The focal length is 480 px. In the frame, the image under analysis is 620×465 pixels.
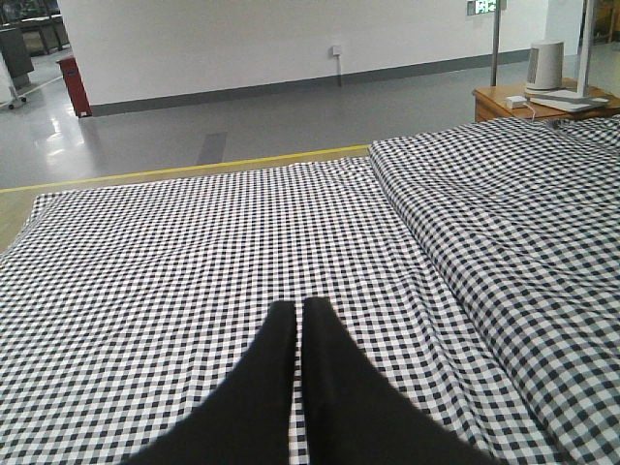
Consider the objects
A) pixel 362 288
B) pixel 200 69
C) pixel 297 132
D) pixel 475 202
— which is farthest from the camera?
pixel 200 69

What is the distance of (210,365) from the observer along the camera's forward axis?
0.755 meters

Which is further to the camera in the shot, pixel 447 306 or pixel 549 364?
pixel 447 306

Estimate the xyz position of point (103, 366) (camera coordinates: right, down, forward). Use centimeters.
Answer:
(-31.6, 25.0, 78.6)

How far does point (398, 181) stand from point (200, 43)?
146.64 inches

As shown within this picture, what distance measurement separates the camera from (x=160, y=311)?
0.899m

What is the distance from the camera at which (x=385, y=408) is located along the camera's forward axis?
7.2cm

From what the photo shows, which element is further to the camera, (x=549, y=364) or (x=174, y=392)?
(x=174, y=392)

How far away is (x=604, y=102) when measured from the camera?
1.628 meters

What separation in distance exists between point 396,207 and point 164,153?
103.52 inches

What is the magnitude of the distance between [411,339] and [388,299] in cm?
10.4

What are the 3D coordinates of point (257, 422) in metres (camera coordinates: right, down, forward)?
(-0.006, 0.030, 0.068)

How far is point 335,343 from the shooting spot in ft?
0.308

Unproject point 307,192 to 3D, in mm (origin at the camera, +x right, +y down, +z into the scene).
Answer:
(25, -56, 1304)

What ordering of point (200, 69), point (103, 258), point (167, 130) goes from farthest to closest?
point (200, 69) → point (167, 130) → point (103, 258)

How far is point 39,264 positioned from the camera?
3.699 ft

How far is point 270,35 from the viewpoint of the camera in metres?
4.394

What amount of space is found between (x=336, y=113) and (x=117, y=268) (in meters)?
2.946

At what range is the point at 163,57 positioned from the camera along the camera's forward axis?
4457 mm

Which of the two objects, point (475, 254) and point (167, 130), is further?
point (167, 130)

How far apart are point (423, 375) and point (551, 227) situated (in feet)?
1.221

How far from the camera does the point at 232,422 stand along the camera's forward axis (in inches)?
2.69

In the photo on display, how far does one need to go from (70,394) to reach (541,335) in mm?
681
